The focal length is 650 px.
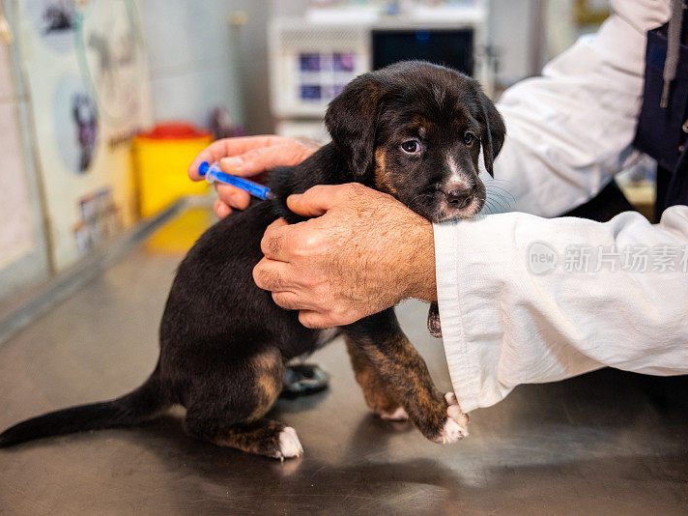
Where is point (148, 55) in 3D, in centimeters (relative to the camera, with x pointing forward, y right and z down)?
(350, -104, -108)

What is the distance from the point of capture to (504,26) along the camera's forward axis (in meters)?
4.98

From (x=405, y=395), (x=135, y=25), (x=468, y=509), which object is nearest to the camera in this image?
(x=468, y=509)

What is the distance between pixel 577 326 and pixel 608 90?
1.01 metres

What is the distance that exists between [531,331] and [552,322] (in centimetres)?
4

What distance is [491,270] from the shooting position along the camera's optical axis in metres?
1.10

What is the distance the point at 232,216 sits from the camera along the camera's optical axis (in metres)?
1.46

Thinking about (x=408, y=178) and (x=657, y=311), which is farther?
(x=408, y=178)

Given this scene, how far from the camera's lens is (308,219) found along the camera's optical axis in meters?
1.26

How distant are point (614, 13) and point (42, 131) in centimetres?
191

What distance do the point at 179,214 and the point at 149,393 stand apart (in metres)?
1.58

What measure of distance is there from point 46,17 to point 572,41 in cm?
348

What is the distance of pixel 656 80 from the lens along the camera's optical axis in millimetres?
1680

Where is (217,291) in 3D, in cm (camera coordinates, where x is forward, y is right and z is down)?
(132, -25, 7)

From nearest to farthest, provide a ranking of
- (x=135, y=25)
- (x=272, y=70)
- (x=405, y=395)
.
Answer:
(x=405, y=395) < (x=135, y=25) < (x=272, y=70)

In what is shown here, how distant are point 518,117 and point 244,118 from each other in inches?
162

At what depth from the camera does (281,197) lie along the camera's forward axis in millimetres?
1376

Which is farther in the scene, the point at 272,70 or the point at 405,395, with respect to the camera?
the point at 272,70

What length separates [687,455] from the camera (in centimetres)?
116

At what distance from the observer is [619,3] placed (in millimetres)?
1818

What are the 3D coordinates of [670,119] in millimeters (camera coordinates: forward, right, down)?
(1636, 826, -351)

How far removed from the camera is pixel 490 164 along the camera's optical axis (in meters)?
1.43

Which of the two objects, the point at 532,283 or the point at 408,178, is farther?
the point at 408,178
